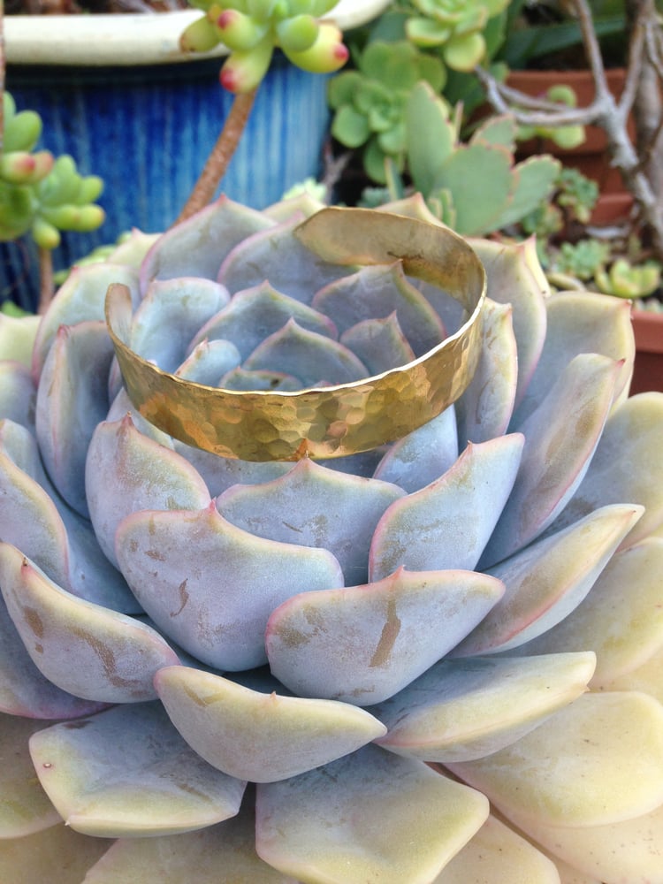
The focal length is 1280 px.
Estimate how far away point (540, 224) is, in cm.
39.0
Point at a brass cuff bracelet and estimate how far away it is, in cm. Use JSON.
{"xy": [331, 404], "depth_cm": 21.0}
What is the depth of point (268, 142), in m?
0.349
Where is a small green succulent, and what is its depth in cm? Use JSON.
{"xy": [379, 102], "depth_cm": 37.6}
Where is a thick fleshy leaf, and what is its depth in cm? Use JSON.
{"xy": [374, 632], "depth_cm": 19.3}
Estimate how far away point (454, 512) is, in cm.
20.1
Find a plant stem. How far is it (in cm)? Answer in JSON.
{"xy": [219, 155], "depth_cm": 28.2}
